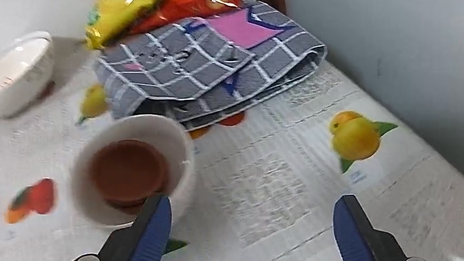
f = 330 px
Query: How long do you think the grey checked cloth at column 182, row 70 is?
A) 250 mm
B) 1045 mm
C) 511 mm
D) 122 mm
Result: A
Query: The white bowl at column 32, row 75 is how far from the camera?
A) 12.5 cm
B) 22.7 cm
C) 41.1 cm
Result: C
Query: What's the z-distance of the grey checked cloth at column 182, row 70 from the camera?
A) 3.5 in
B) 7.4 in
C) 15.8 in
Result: C
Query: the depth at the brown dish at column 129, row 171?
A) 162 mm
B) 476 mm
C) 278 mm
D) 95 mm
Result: C
